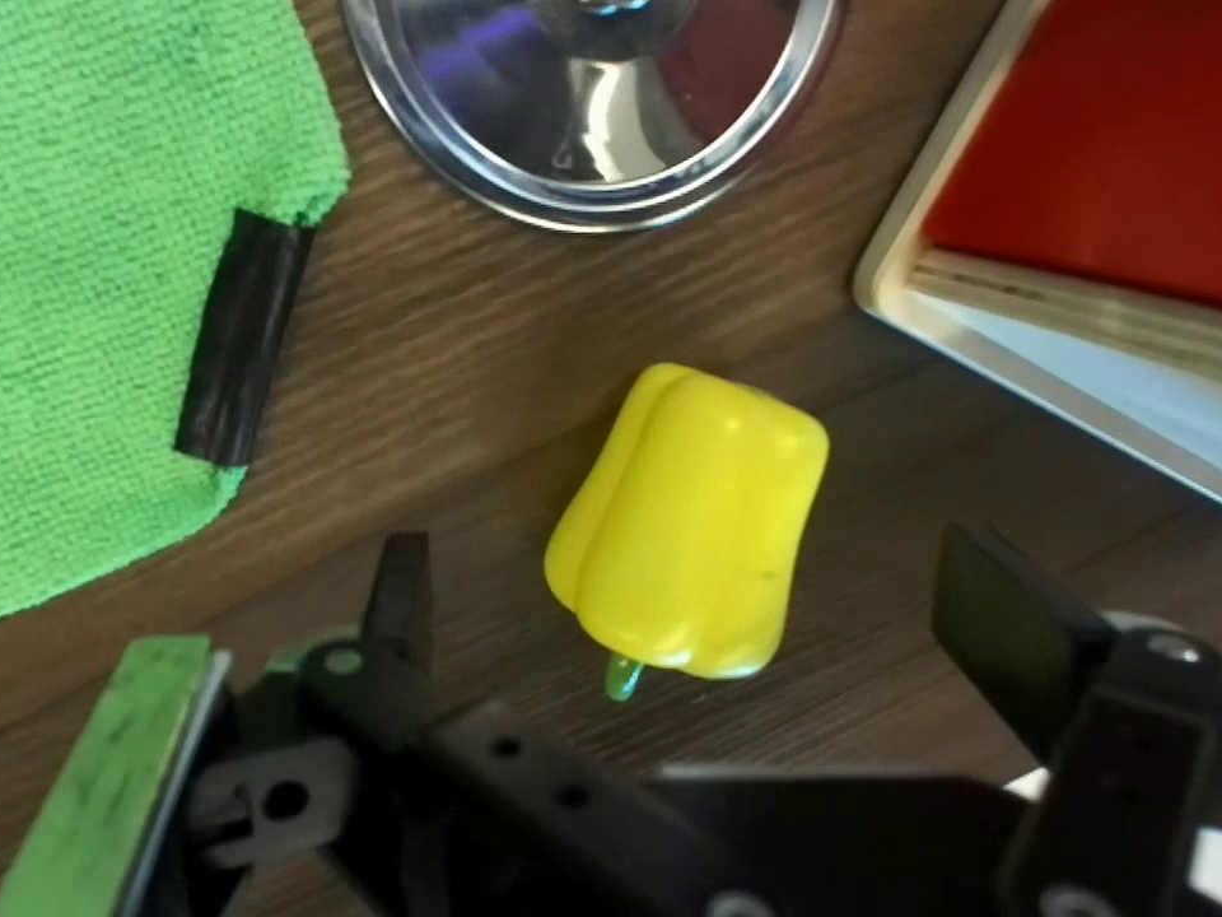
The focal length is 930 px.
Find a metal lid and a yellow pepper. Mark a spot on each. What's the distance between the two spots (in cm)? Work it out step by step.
Metal lid: pixel (589, 110), depth ≈ 17.7 cm
Yellow pepper: pixel (668, 562), depth ≈ 17.4 cm
Gap across the image ≈ 8.7 cm
Depth gap = 17.7 - 17.4 = 0.3 cm
Distance = √(gap across the image² + depth gap²) = √(8.7² + 0.3²) = 8.7 cm
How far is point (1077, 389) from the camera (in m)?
0.220
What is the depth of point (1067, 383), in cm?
22.1
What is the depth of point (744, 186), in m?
0.194
